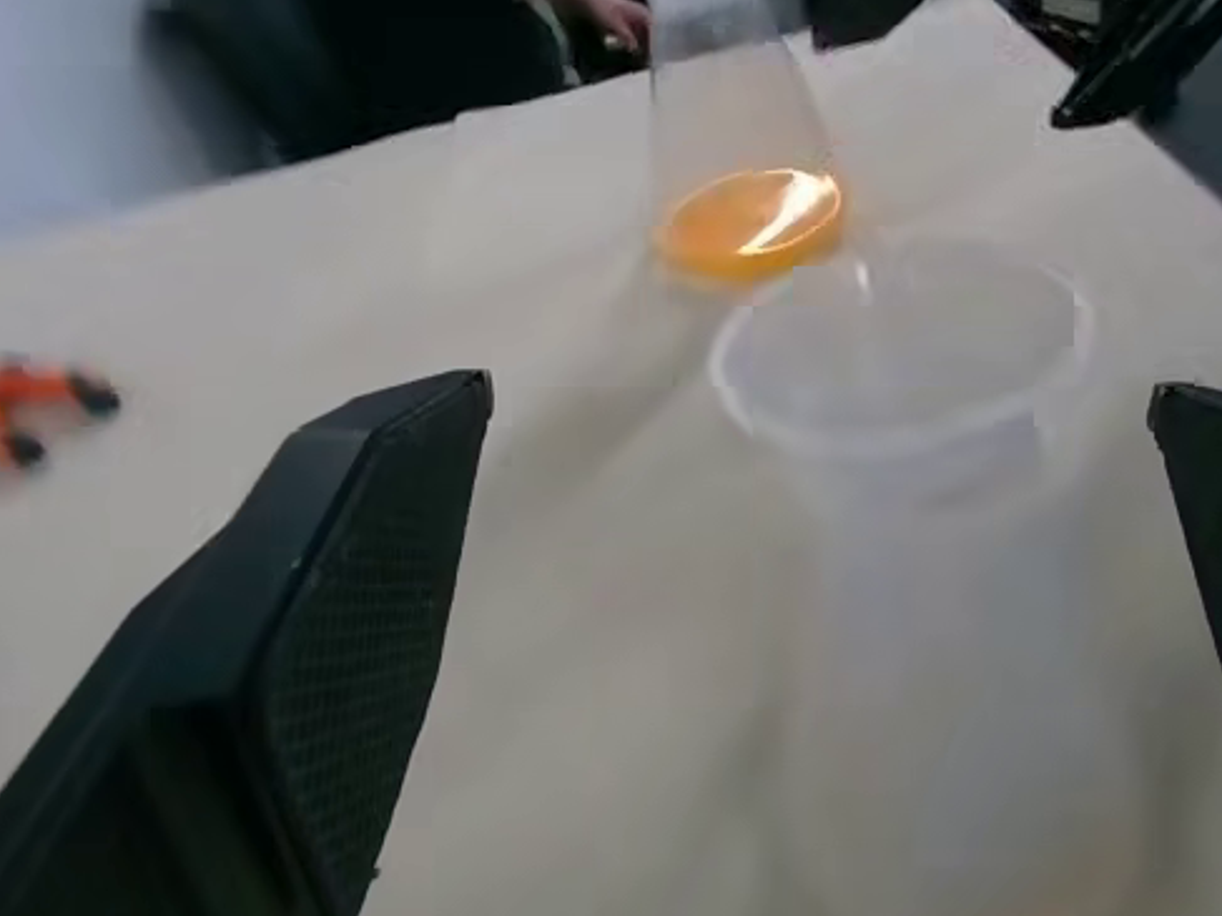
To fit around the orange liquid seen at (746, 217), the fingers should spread 5 cm.
